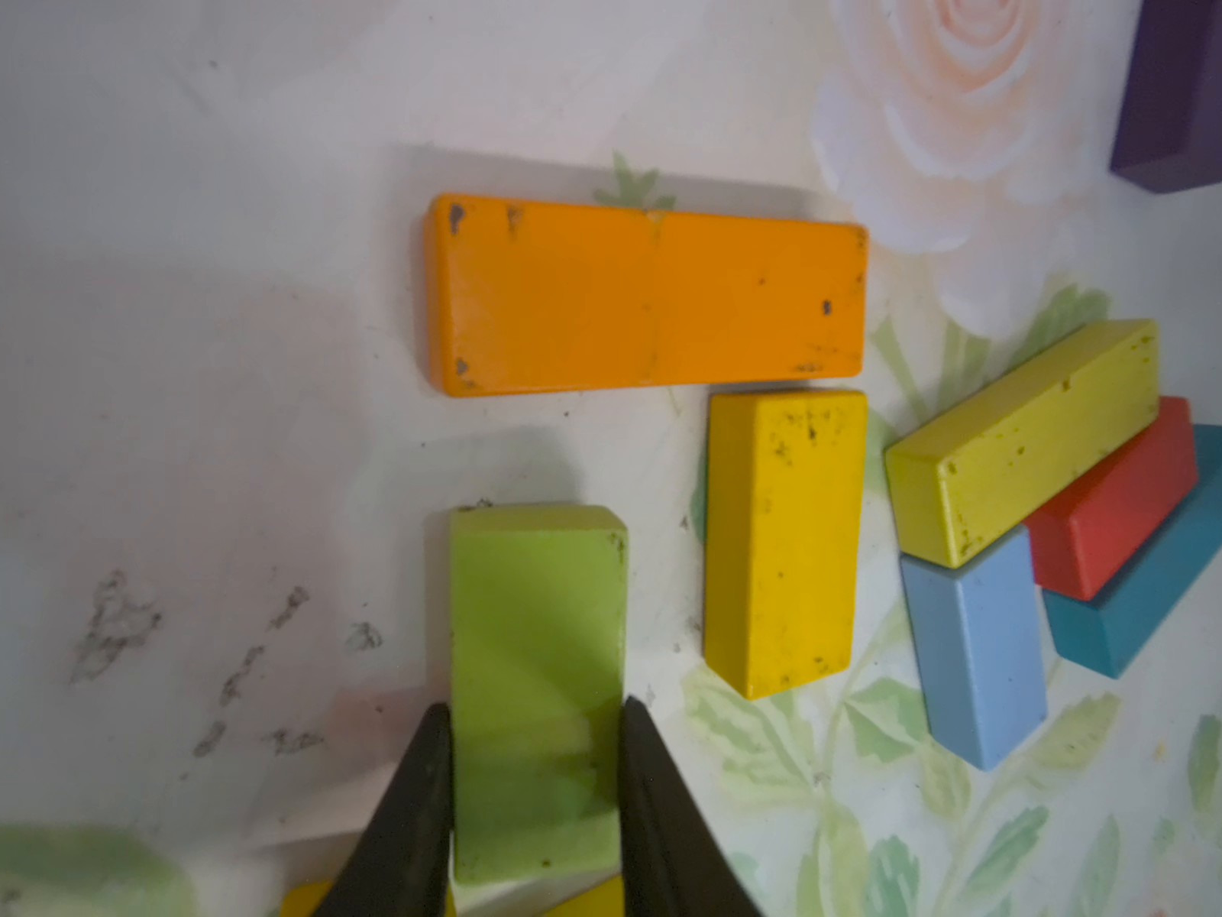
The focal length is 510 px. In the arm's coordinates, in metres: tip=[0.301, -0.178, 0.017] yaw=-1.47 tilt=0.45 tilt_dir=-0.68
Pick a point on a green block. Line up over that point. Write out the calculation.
Green block: at (538, 635)
Going straight down, the gripper lands at: (540, 735)
Gap right in the image ~ -0.003 m
Gap up in the image ~ 0.022 m
Image right, in the arm's axes = (cos(yaw), sin(yaw)) = (cos(-1.47), sin(-1.47)) = (0.101, -0.995)
Image up, in the arm's axes = (-sin(yaw), cos(yaw)) = (0.995, 0.101)
Move = gap right * image right + gap up * image up = -0.003 * (0.101, -0.995) + 0.022 * (0.995, 0.101) = (0.022, 0.005) m
Target = tip + move = (0.301, -0.178) + (0.022, 0.005) = (0.323, -0.173) m
Length of the move = sqrt(0.022**2 + 0.005**2) = 0.023 m
Lined up already (within 0.02 m)? 0.023 >= 0.02, so no
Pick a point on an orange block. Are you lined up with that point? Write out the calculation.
Orange block: at (643, 296)
Going straight down, the gripper lands at: (540, 735)
Gap right in the image ~ 0.017 m
Gap up in the image ~ 0.074 m
Image right, in the arm's axes = (cos(yaw), sin(yaw)) = (cos(-1.47), sin(-1.47)) = (0.101, -0.995)
Image up, in the arm's axes = (-sin(yaw), cos(yaw)) = (0.995, 0.101)
Move = gap right * image right + gap up * image up = 0.017 * (0.101, -0.995) + 0.074 * (0.995, 0.101) = (0.075, -0.009) m
Target = tip + move = (0.301, -0.178) + (0.075, -0.009) = (0.376, -0.187) m
Length of the move = sqrt(0.075**2 + (-0.009)**2) = 0.076 m
Lined up (within 0.02 m)? 0.076 >= 0.02, so no
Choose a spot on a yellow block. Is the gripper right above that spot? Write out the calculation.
Yellow block: at (783, 542)
Going straight down, the gripper lands at: (540, 735)
Gap right in the image ~ 0.051 m
Gap up in the image ~ 0.030 m
Image right, in the arm's axes = (cos(yaw), sin(yaw)) = (cos(-1.47), sin(-1.47)) = (0.101, -0.995)
Image up, in the arm's axes = (-sin(yaw), cos(yaw)) = (0.995, 0.101)
Move = gap right * image right + gap up * image up = 0.051 * (0.101, -0.995) + 0.030 * (0.995, 0.101) = (0.035, -0.048) m
Target = tip + move = (0.301, -0.178) + (0.035, -0.048) = (0.336, -0.226) m
Length of the move = sqrt(0.035**2 + (-0.048)**2) = 0.059 m
Lined up (within 0.02 m)? 0.059 >= 0.02, so no
